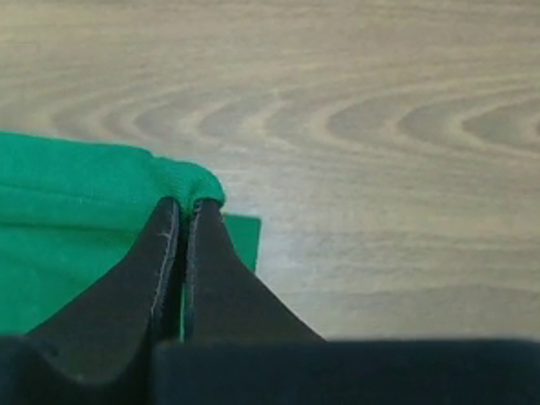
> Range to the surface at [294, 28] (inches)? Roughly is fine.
Depth: 10 in.
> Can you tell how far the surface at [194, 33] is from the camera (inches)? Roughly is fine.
10 in from the camera.
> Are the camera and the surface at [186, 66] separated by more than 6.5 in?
yes
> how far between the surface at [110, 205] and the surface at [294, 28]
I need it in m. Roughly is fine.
roughly 0.09 m
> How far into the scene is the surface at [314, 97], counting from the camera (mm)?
About 254 mm from the camera.
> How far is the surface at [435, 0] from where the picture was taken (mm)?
Close to 264 mm.
